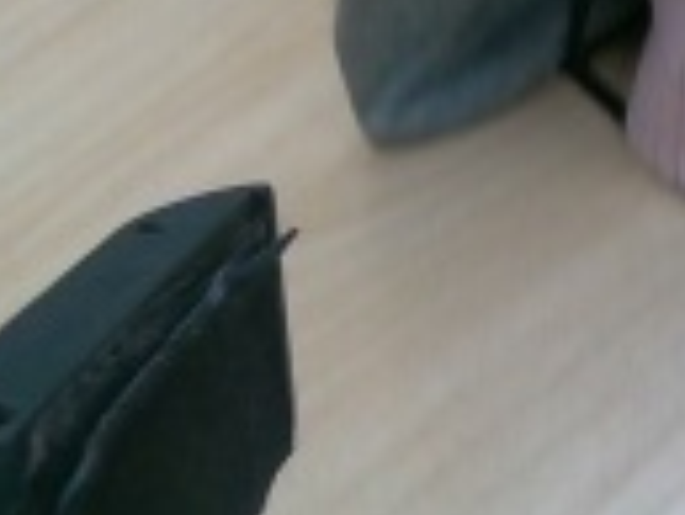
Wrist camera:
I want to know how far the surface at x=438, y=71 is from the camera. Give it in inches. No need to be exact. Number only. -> 11
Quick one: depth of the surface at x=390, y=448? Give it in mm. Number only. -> 251
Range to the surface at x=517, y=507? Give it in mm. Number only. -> 236
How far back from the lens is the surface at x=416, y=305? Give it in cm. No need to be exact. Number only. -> 26
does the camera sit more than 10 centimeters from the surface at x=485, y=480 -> Yes
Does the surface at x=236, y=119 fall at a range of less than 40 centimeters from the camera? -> Yes
